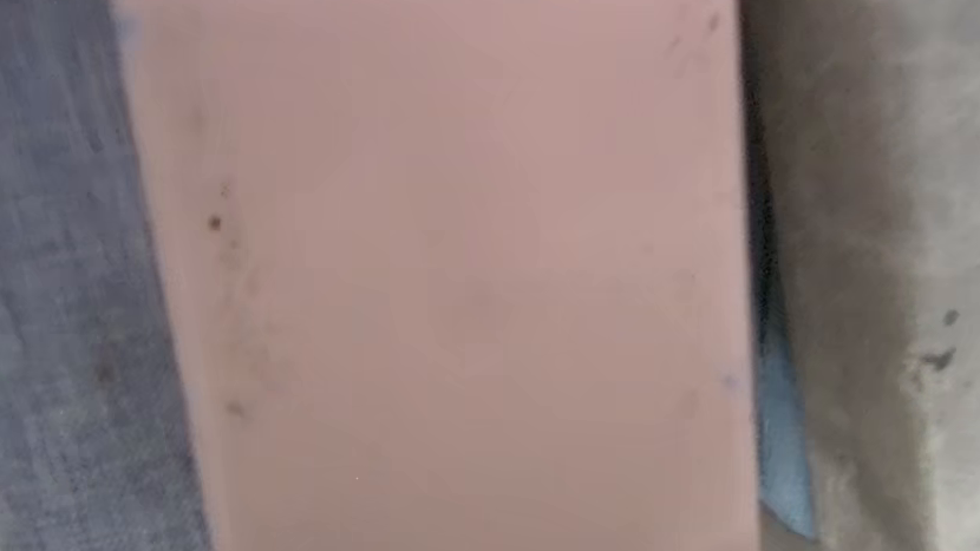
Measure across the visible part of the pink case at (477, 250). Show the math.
True size ~ 6.6 cm
Opposite edges: (159, 268), (745, 235)
Size in the image = sqrt((745 - 159)**2 + (268 - 235)**2) = 587 px
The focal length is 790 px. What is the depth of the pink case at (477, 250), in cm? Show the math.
Depth = focal length * true size / size in the image = 790 * 6.6 / 587 = 8.9 cm
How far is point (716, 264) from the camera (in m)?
0.099
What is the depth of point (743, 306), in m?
0.103
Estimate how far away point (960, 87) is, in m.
0.108
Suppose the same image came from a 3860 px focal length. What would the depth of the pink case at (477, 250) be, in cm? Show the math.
Depth = focal length * true size / size in the image = 3860 * 6.6 / 587 = 43.4 cm
